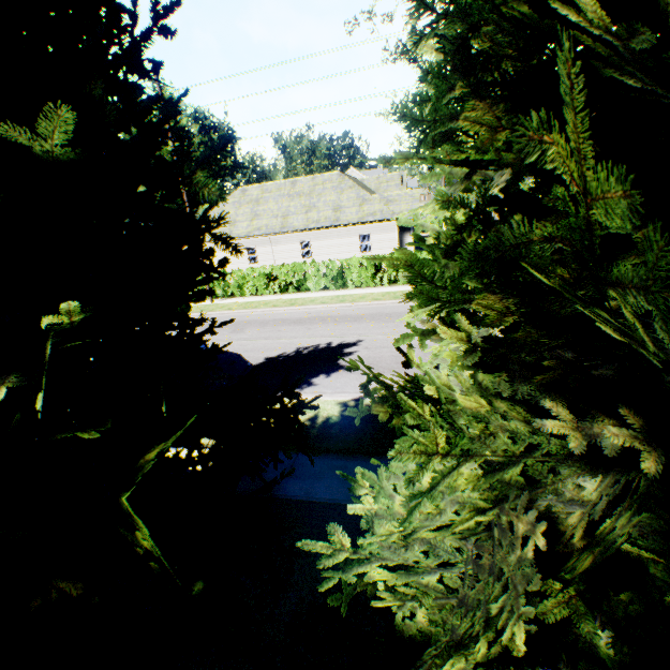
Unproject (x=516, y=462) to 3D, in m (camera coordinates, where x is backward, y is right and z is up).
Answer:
(-1.84, 0.97, -0.68)

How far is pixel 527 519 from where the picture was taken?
65.6 inches

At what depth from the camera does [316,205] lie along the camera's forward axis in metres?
29.3

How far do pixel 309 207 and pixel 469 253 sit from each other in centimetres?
3029

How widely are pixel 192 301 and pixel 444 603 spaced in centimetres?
301

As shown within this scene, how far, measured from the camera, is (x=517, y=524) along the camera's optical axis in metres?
1.71

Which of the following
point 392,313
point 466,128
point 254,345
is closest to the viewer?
point 466,128

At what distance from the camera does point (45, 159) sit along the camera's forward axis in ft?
5.40

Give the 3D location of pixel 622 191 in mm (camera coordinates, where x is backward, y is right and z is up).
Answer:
(-630, 524, 262)

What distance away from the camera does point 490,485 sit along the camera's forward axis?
81.6 inches

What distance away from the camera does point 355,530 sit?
4.57 m

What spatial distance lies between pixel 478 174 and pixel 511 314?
1.15 metres

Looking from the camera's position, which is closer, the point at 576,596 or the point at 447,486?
the point at 576,596

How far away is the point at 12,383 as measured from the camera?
204 centimetres

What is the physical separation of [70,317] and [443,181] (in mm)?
63831

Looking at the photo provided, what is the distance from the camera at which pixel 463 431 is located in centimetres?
167

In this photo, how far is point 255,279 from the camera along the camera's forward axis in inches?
816

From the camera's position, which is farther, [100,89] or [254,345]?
[254,345]

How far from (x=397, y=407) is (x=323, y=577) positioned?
12.6 feet

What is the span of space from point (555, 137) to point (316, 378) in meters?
8.96

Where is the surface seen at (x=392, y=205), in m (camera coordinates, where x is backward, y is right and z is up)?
(-27.57, 4.63, 10.41)

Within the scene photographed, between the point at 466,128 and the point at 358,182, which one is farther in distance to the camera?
the point at 358,182

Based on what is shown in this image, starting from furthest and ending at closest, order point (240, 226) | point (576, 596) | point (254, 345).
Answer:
point (240, 226) > point (254, 345) > point (576, 596)
